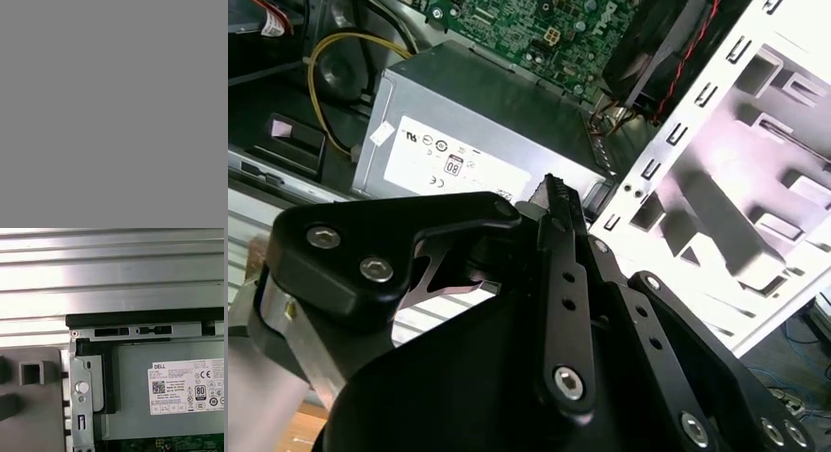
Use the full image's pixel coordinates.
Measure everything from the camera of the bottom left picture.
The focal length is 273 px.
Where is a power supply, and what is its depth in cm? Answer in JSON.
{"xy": [184, 388], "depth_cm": 22.2}
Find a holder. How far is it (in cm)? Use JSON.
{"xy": [44, 395], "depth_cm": 37.1}
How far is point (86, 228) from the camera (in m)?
0.385
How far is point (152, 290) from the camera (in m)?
0.384
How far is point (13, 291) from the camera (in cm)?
38.0
